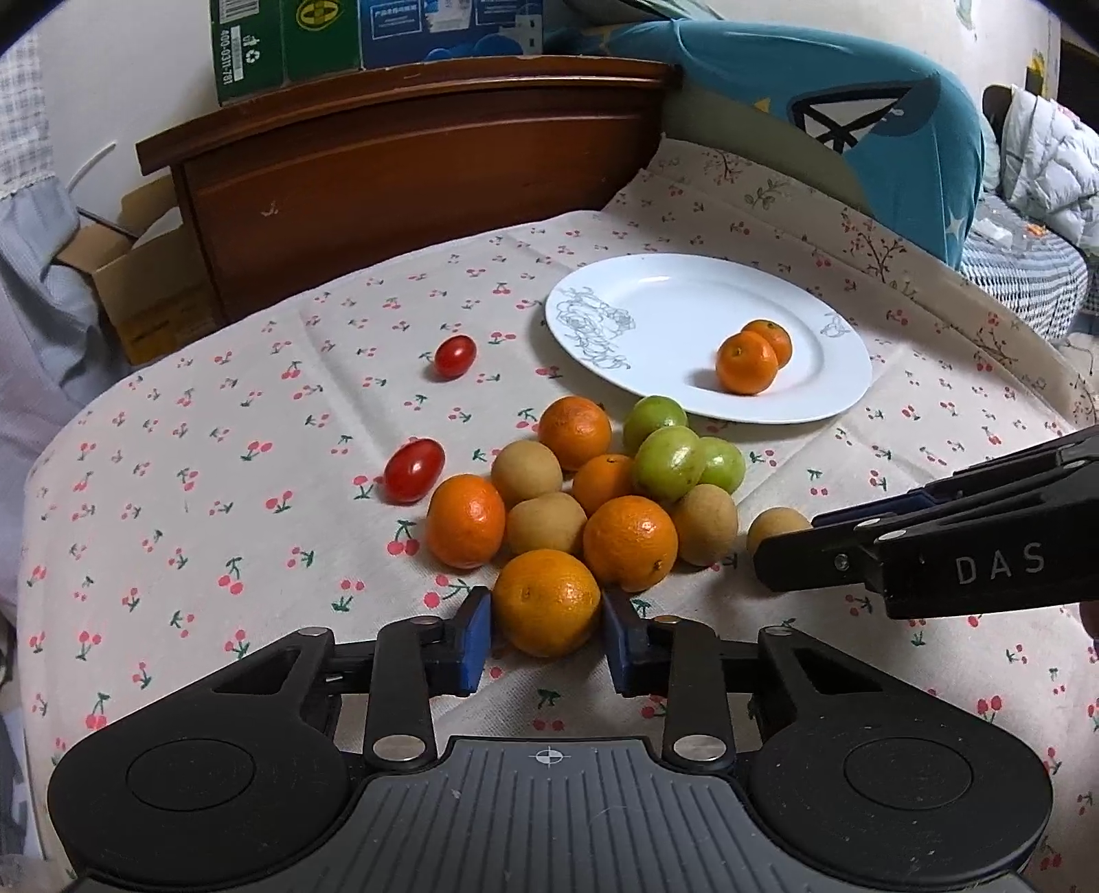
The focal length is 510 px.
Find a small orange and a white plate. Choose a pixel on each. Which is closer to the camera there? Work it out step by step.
Small orange: at (467, 513), depth: about 17.4 cm
White plate: at (646, 321), depth: about 30.9 cm
Depths: 17.4 < 30.9
Closer: small orange
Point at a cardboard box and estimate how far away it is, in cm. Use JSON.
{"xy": [154, 292], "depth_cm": 40.1}
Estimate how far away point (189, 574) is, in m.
0.18
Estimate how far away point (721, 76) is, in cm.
34.9
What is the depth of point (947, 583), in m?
0.08
